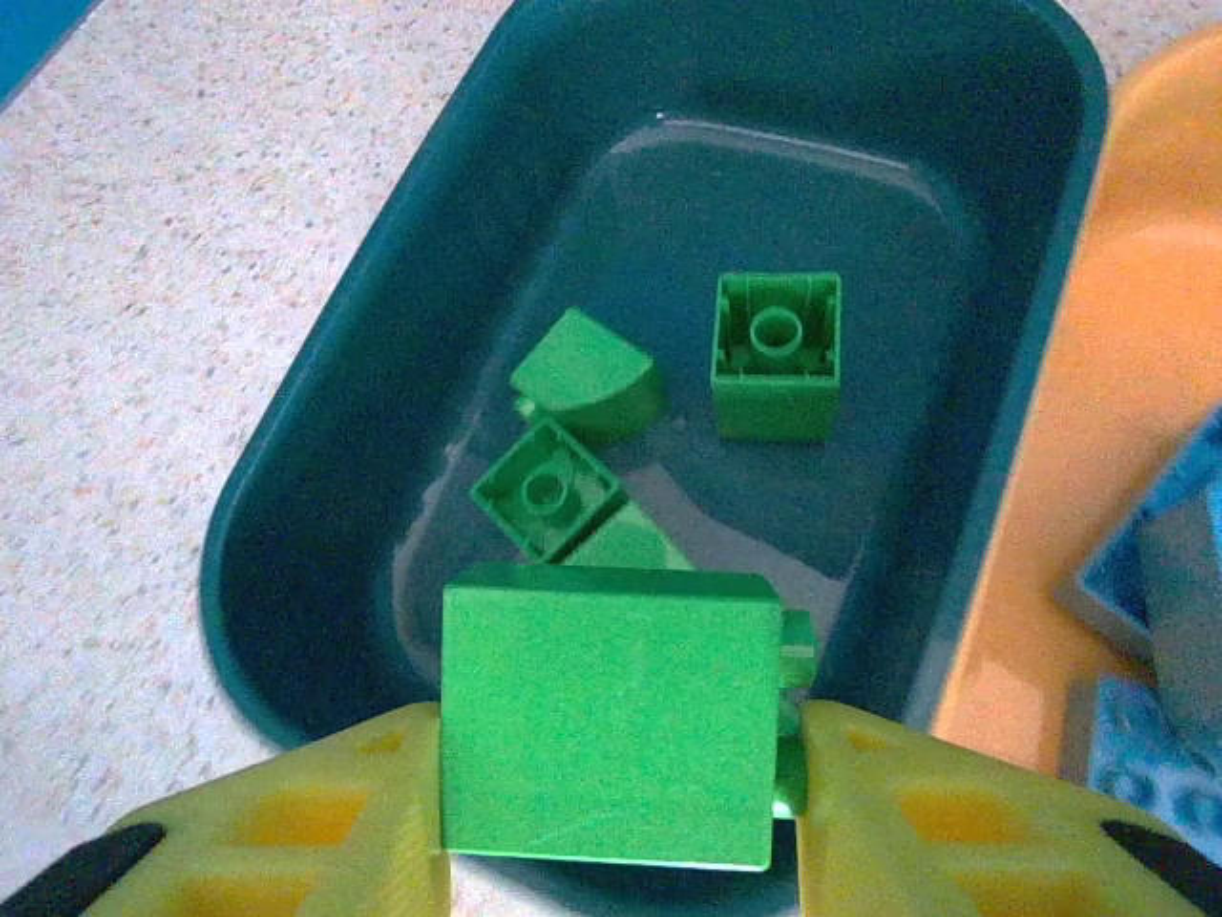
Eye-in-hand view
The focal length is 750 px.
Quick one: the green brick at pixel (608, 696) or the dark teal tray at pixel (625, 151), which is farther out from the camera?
dark teal tray
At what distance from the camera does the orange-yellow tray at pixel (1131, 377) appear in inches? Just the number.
8.5
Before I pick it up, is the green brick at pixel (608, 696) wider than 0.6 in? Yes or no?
yes
